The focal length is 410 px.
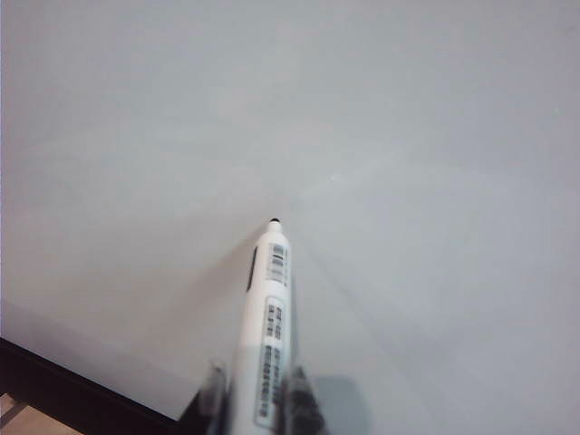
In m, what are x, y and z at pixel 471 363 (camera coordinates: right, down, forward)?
(0.082, 0.068, 0.192)

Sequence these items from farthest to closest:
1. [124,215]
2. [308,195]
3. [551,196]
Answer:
[124,215] > [308,195] > [551,196]

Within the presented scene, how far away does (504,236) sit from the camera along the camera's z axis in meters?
0.163

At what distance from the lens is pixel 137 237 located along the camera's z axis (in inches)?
9.63

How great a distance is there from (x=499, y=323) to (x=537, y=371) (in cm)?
2.8

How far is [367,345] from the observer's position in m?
0.212

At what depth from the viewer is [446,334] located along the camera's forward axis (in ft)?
0.625

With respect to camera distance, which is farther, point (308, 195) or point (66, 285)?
point (66, 285)

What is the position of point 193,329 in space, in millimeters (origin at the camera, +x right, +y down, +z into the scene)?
(-64, 71, 259)

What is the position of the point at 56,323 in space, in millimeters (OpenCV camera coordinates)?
(-180, 81, 313)

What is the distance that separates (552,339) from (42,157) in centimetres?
28.4

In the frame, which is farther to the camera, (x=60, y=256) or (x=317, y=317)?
(x=60, y=256)

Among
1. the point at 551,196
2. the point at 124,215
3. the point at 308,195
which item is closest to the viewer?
the point at 551,196

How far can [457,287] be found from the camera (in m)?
0.179

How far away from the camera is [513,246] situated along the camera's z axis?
0.535ft

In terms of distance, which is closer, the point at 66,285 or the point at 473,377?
the point at 473,377

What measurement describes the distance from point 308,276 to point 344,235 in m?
0.032

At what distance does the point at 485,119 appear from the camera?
0.492 feet

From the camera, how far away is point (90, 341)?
30.4 cm

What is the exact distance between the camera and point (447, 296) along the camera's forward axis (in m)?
0.183

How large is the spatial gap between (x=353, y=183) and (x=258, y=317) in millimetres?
87

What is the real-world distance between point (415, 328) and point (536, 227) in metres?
0.071
